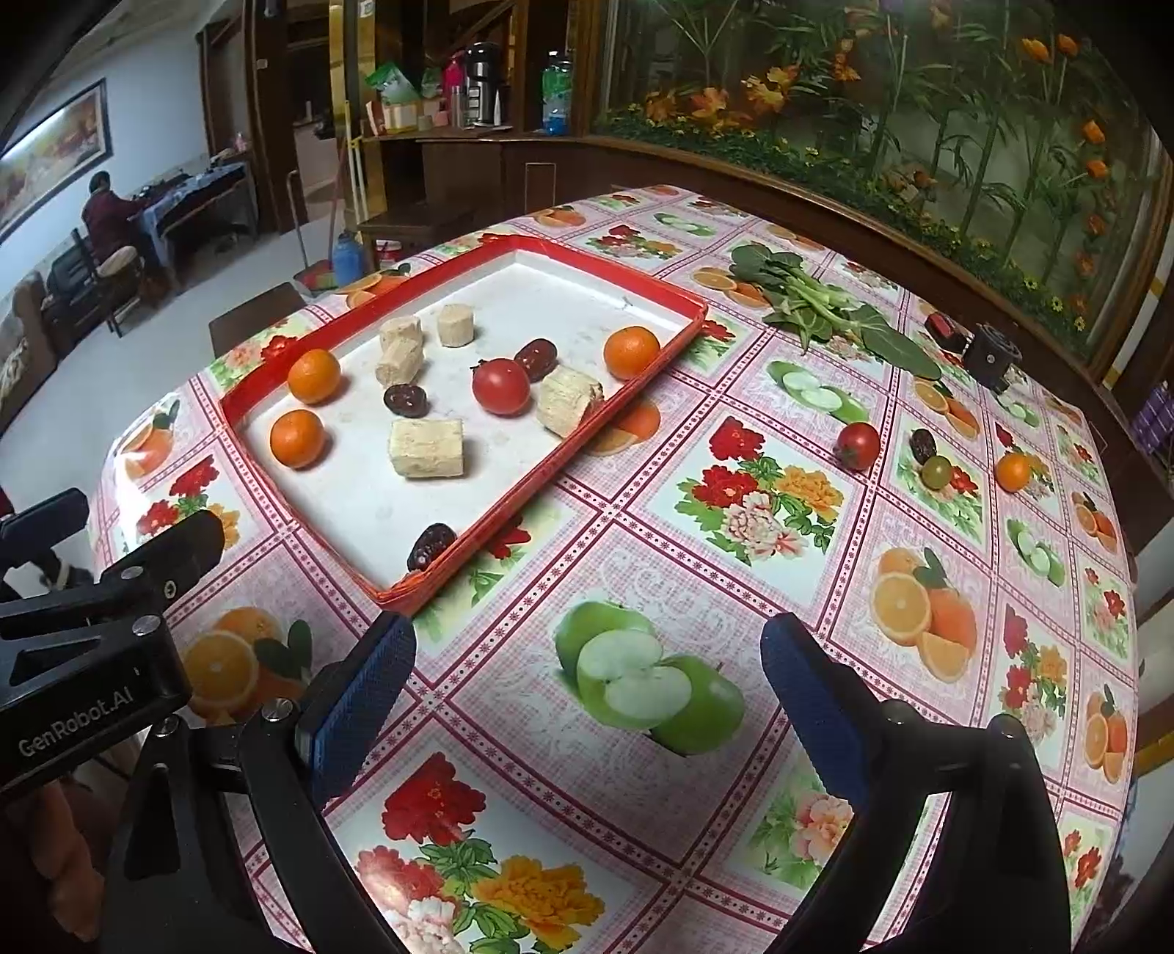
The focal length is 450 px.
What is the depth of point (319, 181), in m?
2.927
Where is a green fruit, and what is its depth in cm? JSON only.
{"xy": [706, 723], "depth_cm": 16.1}
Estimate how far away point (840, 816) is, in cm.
13.2
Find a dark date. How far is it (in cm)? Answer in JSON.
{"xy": [438, 538], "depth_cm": 18.6}
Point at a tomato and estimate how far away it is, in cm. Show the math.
Pixel: (499, 382)
Edges: (472, 387), (529, 387)
Apparent size = 529 - 472 = 57 px
Actual size ≈ 3.2 cm
Distance from the camera = focal length * actual size / apparent size = 450 * 3.2 / 57 = 25.3 cm
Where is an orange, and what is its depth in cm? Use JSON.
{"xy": [315, 376], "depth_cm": 23.5}
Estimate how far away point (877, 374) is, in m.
0.329
